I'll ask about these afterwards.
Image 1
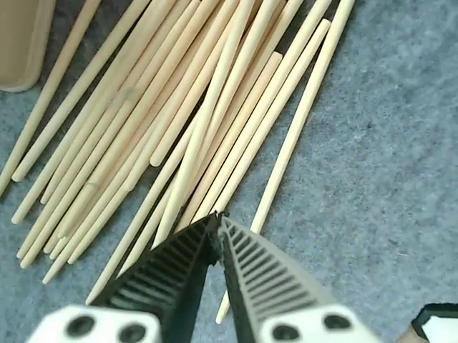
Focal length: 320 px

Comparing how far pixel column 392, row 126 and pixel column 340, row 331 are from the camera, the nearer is pixel column 340, row 331.
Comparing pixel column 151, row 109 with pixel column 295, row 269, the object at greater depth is pixel column 151, row 109.
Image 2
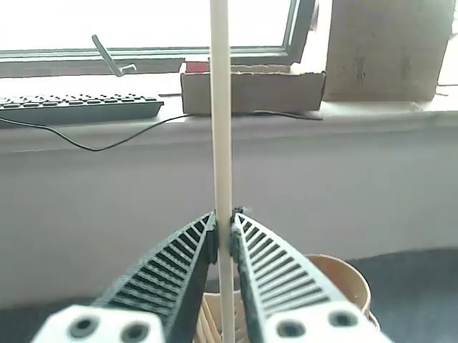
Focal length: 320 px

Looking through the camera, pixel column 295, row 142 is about 18.6 in away.
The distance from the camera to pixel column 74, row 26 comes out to 26.5 in.
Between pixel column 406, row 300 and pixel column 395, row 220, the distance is 5.4 in.
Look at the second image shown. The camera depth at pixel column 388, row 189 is 21.3 in.
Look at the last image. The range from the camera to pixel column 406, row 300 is 19.3 in.
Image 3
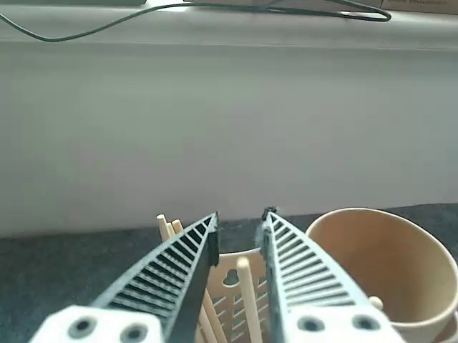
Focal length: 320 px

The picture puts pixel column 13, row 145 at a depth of 13.8 in.
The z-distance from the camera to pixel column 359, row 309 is 3.1 in.
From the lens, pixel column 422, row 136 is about 16.9 in away.
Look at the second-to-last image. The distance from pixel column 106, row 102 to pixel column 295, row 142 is 10.3 in.
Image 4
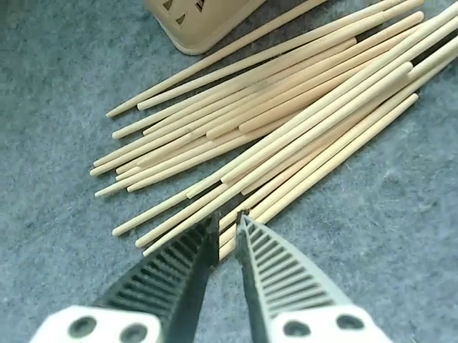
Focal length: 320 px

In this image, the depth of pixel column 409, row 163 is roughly 7.0 in.
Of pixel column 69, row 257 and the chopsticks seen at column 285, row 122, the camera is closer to the chopsticks seen at column 285, row 122.
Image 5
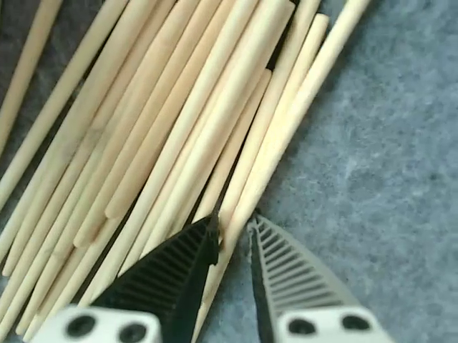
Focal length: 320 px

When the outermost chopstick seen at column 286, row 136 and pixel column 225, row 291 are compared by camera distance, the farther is pixel column 225, row 291.
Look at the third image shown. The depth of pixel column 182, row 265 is 4.0 in.
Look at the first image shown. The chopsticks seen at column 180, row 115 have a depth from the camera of 6.3 in.
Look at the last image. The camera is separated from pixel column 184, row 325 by 3.6 in.
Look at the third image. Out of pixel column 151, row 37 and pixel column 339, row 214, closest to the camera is pixel column 339, row 214.
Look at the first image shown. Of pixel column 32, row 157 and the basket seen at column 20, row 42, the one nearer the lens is the basket seen at column 20, row 42.
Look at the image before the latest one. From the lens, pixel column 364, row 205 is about 7.1 in away.
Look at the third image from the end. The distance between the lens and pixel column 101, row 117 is 13.7 in.
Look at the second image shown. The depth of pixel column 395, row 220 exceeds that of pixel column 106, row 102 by 6.9 in.
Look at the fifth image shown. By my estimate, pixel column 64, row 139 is 4.8 in from the camera.
